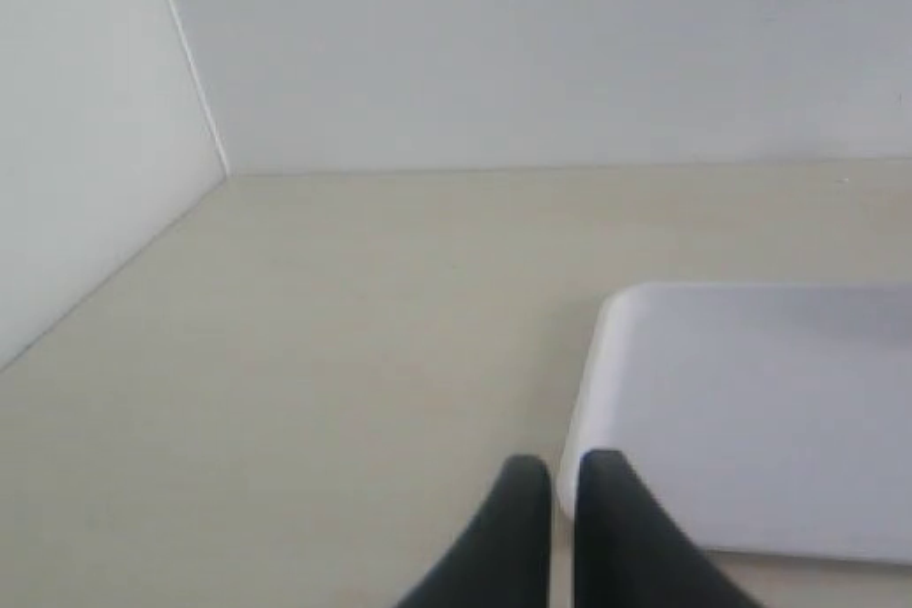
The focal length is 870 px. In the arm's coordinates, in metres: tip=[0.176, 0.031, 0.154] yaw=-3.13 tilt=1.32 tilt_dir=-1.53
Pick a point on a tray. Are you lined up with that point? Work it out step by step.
Tray: pixel (842, 423)
Spot straight below the gripper: below the image
Offset right in the image ≈ 0.109 m
Offset up in the image ≈ 0.218 m
Image right, in the arm's axes = (cos(yaw), sin(yaw)) = (cos(-3.13), sin(-3.13)) = (-1.000, -0.012)
Image up, in the arm's axes = (-sin(yaw), cos(yaw)) = (0.012, -1.000)
Move = offset right · image right + offset up · image up = 0.109 · (-1.000, -0.012) + 0.218 · (0.012, -1.000) = (-0.106, -0.219) m
New position = tip + move = (0.176, 0.031) + (-0.106, -0.219) = (0.070, -0.188) m
Length of the move = √((-0.106)² + (-0.219)²) = 0.243 m
Lined up (within 0.02 m)? 0.243 ≥ 0.02, so no
